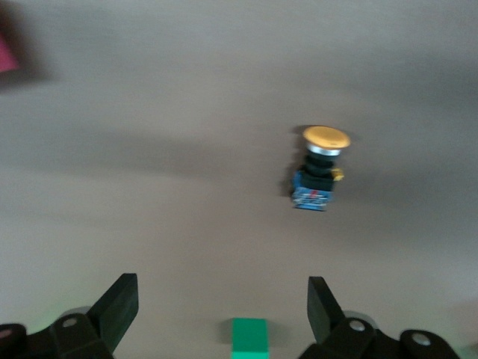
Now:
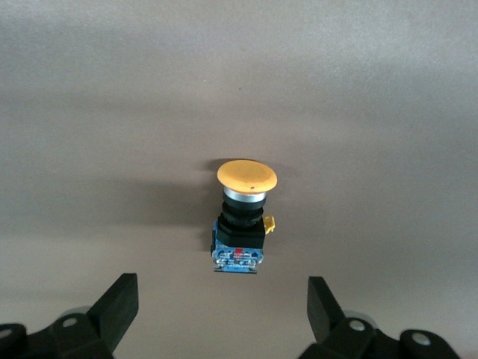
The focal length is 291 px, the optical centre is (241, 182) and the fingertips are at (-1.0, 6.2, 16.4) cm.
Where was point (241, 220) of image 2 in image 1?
[319, 168]
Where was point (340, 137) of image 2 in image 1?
[397, 112]
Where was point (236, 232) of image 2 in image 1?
[314, 178]
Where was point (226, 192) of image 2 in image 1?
[309, 148]
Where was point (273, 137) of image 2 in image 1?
[346, 110]
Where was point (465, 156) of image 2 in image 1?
out of view
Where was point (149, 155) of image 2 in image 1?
[254, 120]
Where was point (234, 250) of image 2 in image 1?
[311, 191]
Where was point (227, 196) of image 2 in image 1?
[310, 151]
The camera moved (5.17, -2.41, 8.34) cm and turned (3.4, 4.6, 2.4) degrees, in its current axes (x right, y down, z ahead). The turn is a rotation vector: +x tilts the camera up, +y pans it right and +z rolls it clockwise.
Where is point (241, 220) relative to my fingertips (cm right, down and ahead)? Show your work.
Match in image 1: (319, 168)
Lens distortion: small
Corrected for the turn = (319, 168) rotated by (-3.4, -4.6, -2.4) degrees = (294, 183)
Shift in x = 294 - 241 = 53 px
Pixels from centre = 294 - 241 = 53 px
Depth = (focal length · move right - pixels from centre · move ahead) / shift = (291 · 5.17 - 53 · 8.34) / 53 = (1504.47 - 442.02) / 53 = 1062.45 / 53 = 20.0 cm
Right of the camera = (x - centre x) · depth / focal length = (241 - 241) · 20.0 / 291 = 0.0 cm
Down from the camera = (y - centre y) · depth / focal length = (220 - 182) · 20.0 / 291 = 2.6 cm
From the fingertips = (right, down, depth) - fingertips = (0.0, 2.6, 20.0) - (-1.0, 6.2, 16.4) = (1.0, -3.6, 3.6) cm
Between the fingers? no
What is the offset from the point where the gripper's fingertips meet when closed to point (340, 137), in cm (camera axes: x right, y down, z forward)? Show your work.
Match in image 1: (397, 112)
Lens distortion: small
Corrected for the turn = (397, 112) rotated by (-3.4, -4.6, -2.4) degrees = (364, 127)
Shift in x = 364 - 340 = 24 px
Pixels from centre = 364 - 241 = 123 px
Depth = (focal length · move right - pixels from centre · move ahead) / shift = (291 · 5.17 - 123 · 8.34) / 24 = (1504.47 - 1025.82) / 24 = 478.65 / 24 = 19.9 cm
Right of the camera ≈ 6.9 cm
Down from the camera ≈ -3.1 cm
From the fingertips = (right, down, depth) - fingertips = (6.9, -3.1, 19.9) - (-1.0, 6.2, 16.4) = (7.9, -9.3, 3.5) cm
Between the fingers? no
